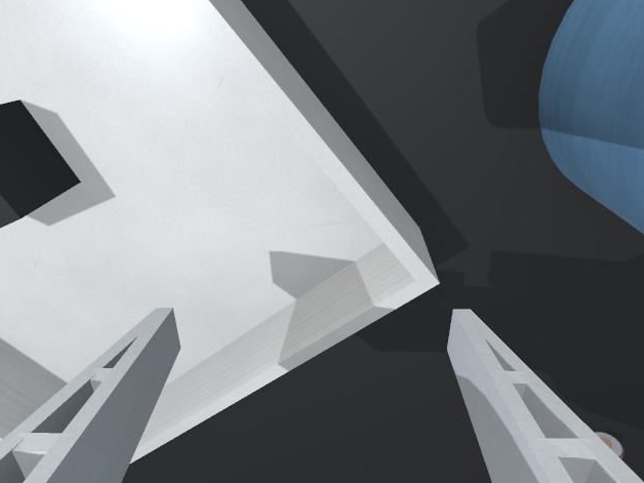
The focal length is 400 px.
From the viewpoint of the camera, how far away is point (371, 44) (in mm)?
119

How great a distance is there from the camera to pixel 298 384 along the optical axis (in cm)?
18.9

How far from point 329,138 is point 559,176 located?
8.3 cm

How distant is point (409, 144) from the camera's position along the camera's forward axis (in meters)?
0.133

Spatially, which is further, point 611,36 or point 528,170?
point 528,170

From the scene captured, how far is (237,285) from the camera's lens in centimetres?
16.0

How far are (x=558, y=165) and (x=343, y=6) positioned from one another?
84 mm

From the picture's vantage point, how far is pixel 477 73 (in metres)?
0.122

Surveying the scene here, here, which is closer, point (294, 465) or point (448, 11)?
point (448, 11)

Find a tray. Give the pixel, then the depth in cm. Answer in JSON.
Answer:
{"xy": [184, 205], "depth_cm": 14.4}

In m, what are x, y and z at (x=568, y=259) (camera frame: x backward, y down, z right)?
(-0.150, 0.007, 0.092)

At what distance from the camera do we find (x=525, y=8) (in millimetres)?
113

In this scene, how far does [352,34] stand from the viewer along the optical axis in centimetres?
11.8

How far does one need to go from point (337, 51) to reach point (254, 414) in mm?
168

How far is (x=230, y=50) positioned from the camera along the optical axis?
3.52 inches

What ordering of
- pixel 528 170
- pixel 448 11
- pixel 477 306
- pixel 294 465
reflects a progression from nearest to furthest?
pixel 448 11, pixel 528 170, pixel 477 306, pixel 294 465

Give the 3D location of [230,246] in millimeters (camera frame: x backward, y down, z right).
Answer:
(-151, 2, -34)

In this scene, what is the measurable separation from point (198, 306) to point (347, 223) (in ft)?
0.234
